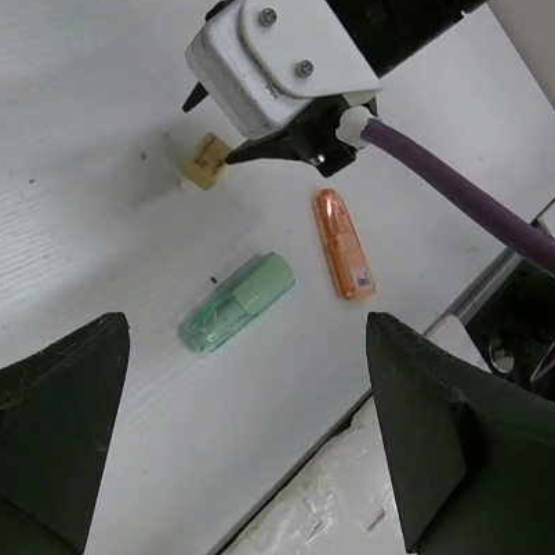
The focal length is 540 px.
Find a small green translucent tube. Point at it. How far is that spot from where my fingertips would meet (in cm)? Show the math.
Where the fingertips would meet: at (243, 323), depth ≈ 14.9 cm
Small green translucent tube: at (243, 298), depth ≈ 32.4 cm
Ahead = object depth - fingertip depth = 32.4 - 14.9 = 17.5 cm
Right of the fingertips ≈ -0.7 cm
Down from the fingertips ≈ 0.4 cm
Total distance = √(ahead² + right² + down²) = √(17.5² + (-0.7)² + 0.4²) = 17.5 cm
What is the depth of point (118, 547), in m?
0.255
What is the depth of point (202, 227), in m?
0.341
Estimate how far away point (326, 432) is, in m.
0.340
